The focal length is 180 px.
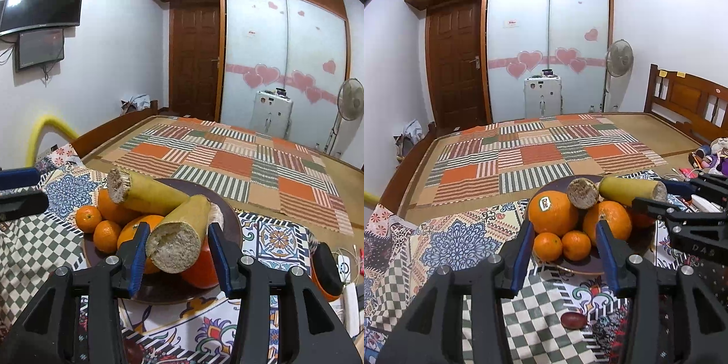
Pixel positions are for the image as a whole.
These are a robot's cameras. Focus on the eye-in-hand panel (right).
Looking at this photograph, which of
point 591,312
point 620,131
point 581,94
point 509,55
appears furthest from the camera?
point 581,94

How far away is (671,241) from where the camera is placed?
109 mm

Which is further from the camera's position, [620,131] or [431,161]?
[620,131]

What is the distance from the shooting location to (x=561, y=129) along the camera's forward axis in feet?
3.54

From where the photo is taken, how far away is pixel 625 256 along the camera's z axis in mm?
79

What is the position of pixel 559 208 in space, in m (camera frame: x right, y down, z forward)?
(0.016, 0.032, 0.213)

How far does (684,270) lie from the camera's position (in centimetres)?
5.7

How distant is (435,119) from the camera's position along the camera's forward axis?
2231 mm

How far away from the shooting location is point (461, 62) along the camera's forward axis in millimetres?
1872

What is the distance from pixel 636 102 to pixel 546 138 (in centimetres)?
131.9

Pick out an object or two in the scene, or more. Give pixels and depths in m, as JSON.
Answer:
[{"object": "patterned tablecloth", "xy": [455, 240], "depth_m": 0.256}, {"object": "patchwork-covered bed", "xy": [536, 153], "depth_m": 0.843}]

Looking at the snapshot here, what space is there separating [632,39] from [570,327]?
2.25 metres

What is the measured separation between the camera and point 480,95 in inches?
88.08

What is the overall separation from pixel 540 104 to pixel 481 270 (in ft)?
5.83

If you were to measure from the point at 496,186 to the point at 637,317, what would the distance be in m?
0.65

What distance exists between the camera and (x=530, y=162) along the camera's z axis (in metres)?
0.78

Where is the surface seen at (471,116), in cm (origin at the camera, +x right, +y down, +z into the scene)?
(-114.3, -96.2, 238.4)

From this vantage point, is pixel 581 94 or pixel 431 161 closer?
pixel 431 161
